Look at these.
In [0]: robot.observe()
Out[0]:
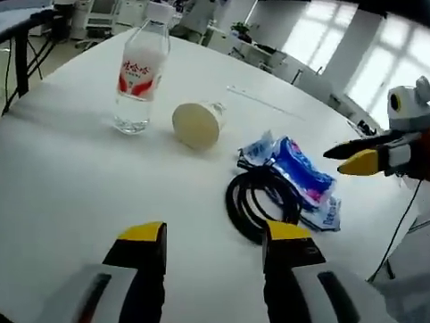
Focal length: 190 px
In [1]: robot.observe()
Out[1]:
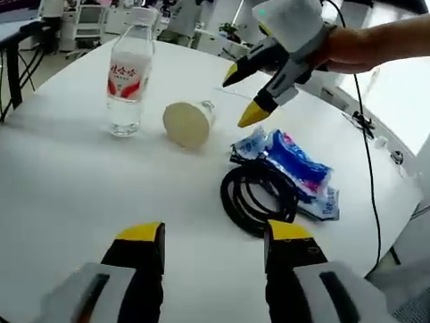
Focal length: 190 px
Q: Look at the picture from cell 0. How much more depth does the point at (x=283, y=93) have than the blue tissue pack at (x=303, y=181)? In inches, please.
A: 19.7 in
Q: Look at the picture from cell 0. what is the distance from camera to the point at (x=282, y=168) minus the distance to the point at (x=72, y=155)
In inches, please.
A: 5.1 in
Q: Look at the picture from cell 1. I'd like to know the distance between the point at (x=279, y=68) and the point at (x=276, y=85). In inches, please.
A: 0.8 in
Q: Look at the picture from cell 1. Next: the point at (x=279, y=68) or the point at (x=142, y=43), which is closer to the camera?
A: The point at (x=142, y=43)
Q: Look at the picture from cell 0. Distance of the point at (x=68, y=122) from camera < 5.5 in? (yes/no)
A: No
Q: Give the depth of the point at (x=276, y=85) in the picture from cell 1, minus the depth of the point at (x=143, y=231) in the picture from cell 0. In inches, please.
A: 4.7 in
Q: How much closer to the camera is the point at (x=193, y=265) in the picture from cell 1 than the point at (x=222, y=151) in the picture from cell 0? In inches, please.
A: 5.8 in
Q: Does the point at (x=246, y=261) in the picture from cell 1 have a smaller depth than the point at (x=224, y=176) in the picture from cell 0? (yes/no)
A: Yes
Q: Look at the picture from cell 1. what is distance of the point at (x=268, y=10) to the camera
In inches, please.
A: 5.8 in
